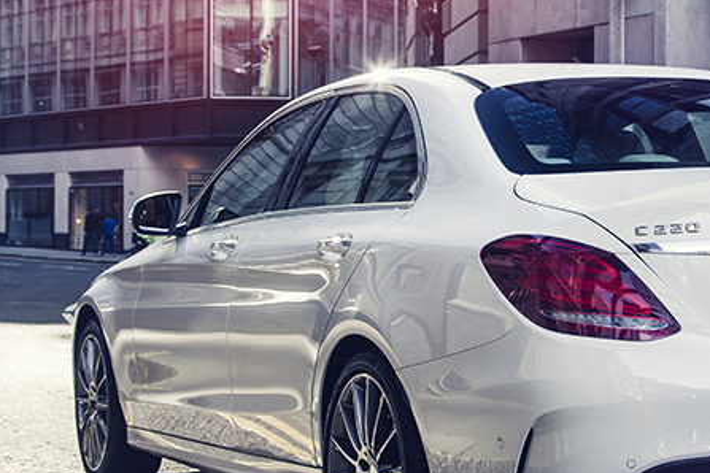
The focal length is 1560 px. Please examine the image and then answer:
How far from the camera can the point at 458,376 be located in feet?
13.1

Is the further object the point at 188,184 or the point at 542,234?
the point at 188,184

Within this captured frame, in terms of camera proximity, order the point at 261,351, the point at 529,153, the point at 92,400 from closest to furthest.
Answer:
the point at 529,153 → the point at 261,351 → the point at 92,400

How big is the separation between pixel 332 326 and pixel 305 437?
0.41 metres

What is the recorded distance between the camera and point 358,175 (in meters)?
5.00

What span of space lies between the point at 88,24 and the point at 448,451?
59.3 meters

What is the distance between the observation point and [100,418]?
689 centimetres

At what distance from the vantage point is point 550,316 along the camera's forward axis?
376 cm

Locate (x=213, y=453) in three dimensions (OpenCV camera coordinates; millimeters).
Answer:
(-495, 765, 5638)

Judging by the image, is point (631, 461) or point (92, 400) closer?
point (631, 461)

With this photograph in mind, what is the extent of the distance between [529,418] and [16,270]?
38.1 meters

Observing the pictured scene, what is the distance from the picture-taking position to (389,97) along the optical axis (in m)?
5.03

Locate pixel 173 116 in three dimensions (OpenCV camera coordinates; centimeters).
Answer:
(-658, -440, 5760)

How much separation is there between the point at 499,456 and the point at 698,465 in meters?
0.49

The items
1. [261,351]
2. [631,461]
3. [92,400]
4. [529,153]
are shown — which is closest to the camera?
[631,461]

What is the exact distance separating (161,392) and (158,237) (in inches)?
34.7

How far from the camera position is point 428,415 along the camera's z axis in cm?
412

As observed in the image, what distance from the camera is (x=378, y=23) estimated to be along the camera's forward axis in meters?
62.6

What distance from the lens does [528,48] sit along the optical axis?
23.1 m

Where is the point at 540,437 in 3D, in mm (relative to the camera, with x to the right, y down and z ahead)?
(447, 483, 3749)

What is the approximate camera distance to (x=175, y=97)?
5740 centimetres

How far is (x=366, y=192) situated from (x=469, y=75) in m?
0.49

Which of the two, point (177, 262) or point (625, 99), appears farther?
point (177, 262)
